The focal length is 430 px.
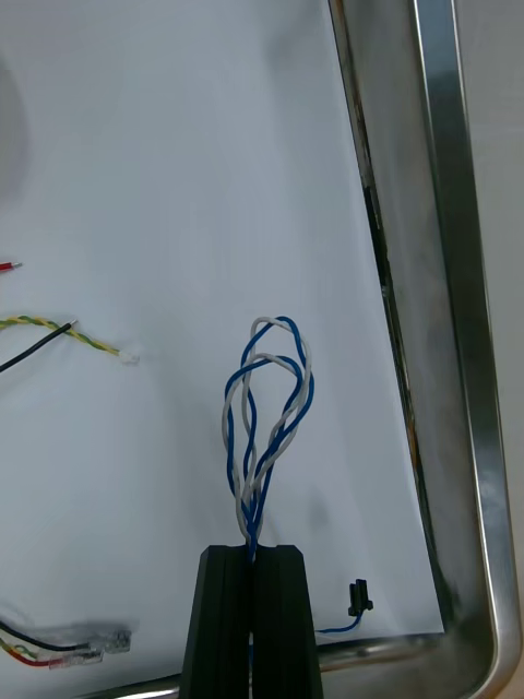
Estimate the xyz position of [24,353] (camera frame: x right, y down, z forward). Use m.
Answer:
(-0.082, 0.002, 0.154)

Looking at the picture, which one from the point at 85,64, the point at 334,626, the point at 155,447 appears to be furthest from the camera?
the point at 334,626

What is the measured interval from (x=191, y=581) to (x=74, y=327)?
11.8 centimetres

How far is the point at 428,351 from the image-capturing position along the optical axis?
0.141 meters

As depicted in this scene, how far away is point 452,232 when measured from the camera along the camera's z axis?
117mm

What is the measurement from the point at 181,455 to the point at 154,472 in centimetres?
1.3

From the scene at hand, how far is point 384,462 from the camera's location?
6.71 inches

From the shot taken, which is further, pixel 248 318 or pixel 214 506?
pixel 214 506

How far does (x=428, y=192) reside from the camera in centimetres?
11.6

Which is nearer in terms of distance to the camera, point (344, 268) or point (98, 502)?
point (344, 268)

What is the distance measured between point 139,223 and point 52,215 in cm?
2.9

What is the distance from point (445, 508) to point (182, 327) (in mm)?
119

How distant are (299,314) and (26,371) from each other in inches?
3.99

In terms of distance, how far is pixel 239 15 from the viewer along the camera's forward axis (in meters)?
0.129

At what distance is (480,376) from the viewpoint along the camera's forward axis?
129 mm

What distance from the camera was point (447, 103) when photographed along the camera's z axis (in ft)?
0.357

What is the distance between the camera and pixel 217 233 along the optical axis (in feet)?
0.477

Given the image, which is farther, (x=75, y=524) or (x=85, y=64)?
(x=75, y=524)

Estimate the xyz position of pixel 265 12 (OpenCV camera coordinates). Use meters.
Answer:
(0.004, -0.102, 0.129)

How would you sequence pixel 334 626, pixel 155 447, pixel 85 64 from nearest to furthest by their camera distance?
pixel 85 64
pixel 155 447
pixel 334 626

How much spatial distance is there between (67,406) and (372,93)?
147 mm

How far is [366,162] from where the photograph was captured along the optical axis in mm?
138

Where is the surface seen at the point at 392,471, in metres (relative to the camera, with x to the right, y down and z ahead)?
(0.056, 0.049, 0.172)
